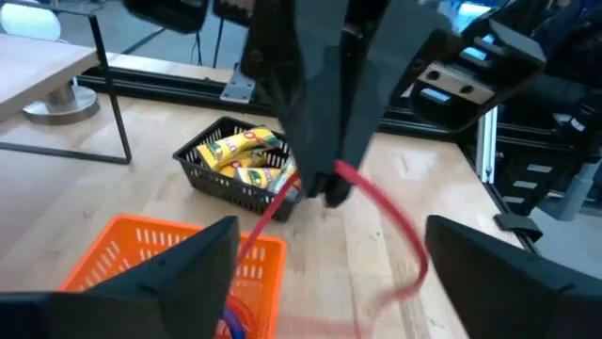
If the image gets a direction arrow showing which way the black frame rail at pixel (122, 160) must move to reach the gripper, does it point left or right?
Right
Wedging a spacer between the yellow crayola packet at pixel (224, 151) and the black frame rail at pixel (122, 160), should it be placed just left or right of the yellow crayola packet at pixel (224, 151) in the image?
Left
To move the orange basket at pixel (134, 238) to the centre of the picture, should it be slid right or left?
Right
